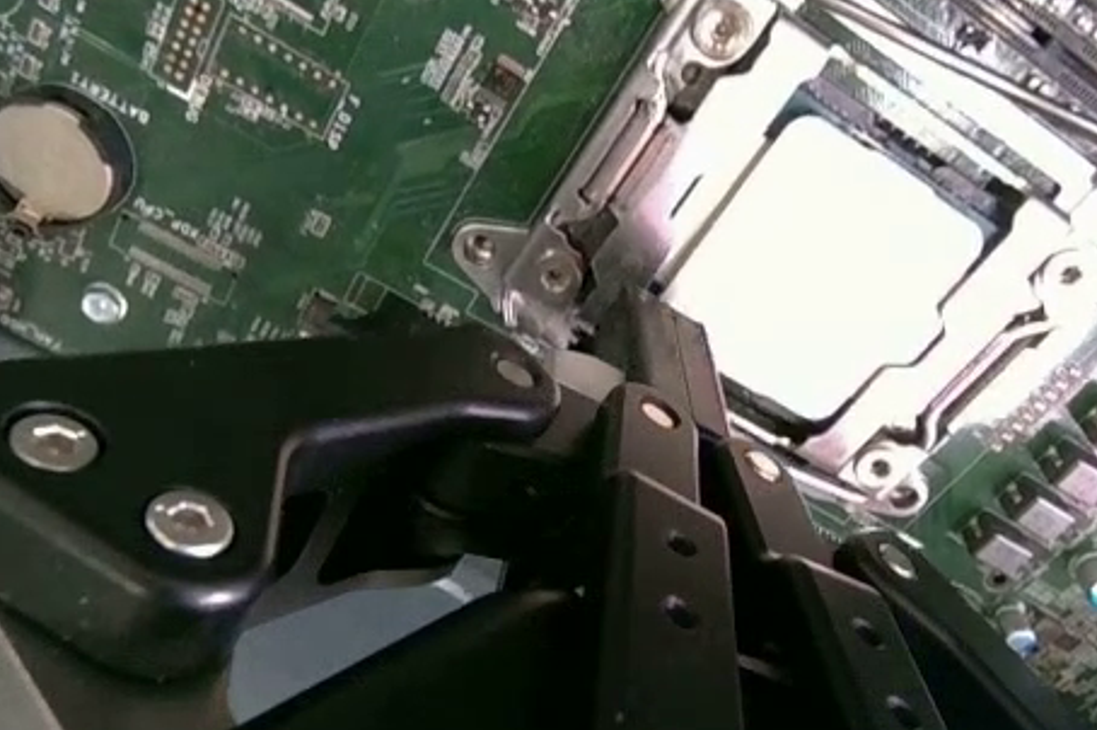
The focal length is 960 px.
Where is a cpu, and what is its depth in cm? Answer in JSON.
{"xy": [849, 286], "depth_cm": 15.4}
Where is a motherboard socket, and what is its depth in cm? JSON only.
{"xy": [605, 204], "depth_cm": 15.1}
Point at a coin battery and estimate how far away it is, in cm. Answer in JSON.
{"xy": [49, 158], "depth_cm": 15.1}
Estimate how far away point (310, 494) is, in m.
0.10
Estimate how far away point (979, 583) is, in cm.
19.7
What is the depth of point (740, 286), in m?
0.15
